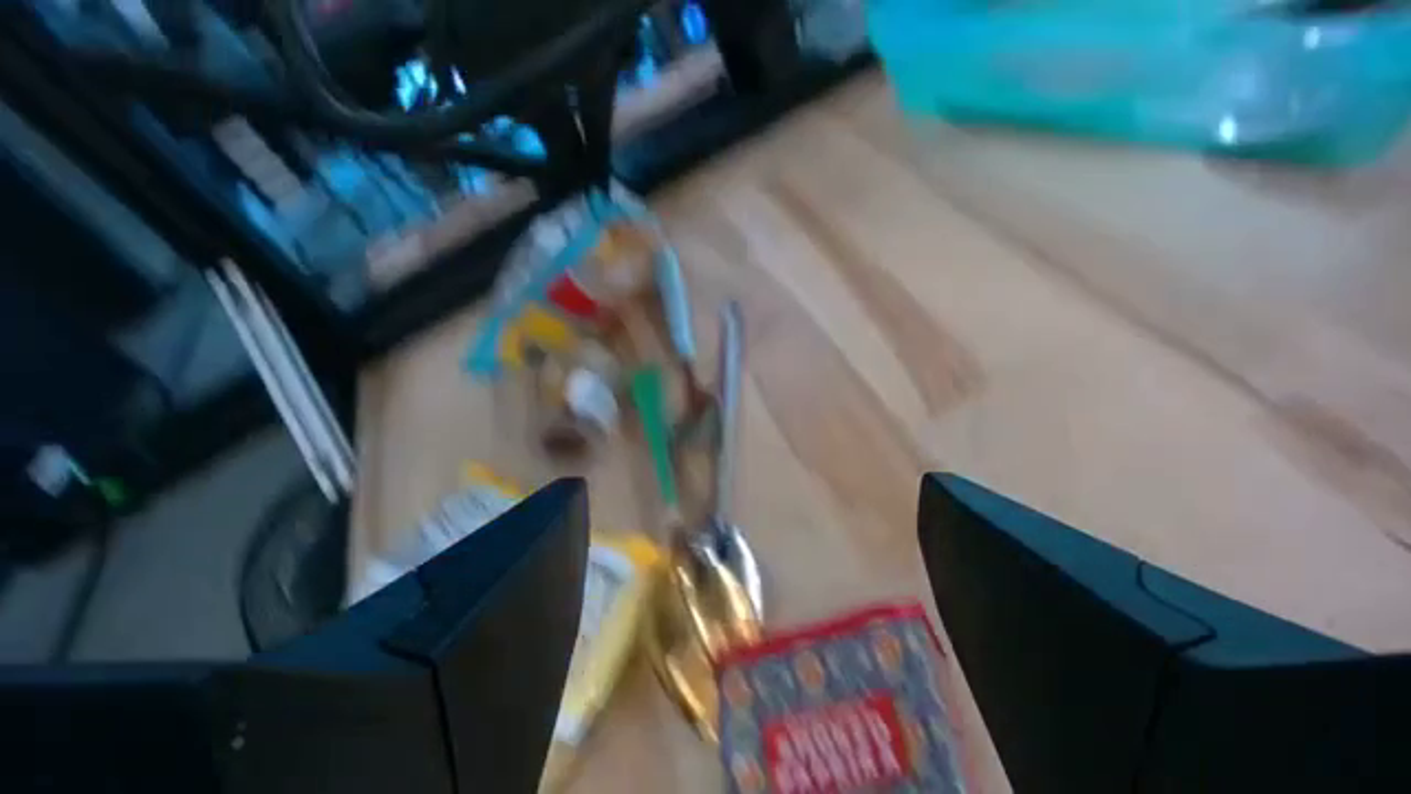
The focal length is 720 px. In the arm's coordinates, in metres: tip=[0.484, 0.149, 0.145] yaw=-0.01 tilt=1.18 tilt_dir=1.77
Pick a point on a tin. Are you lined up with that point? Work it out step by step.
Tin: at (838, 706)
Spot straight below the gripper: (941, 736)
Offset right in the picture: about -0.024 m
Offset up in the picture: about 0.011 m
Picture right, in the arm's axes = (cos(yaw), sin(yaw)) = (cos(-0.01), sin(-0.01)) = (1.000, -0.010)
Picture up, in the arm's axes = (-sin(yaw), cos(yaw)) = (0.010, 1.000)
Move = offset right * picture right + offset up * picture up = -0.024 * (1.000, -0.010) + 0.011 * (0.010, 1.000) = (-0.024, 0.011) m
Target = tip + move = (0.484, 0.149) + (-0.024, 0.011) = (0.460, 0.160) m
Length of the move = sqrt((-0.024)^2 + 0.011^2) = 0.026 m
Lined up (within 0.02 m)? 0.026 >= 0.02, so no
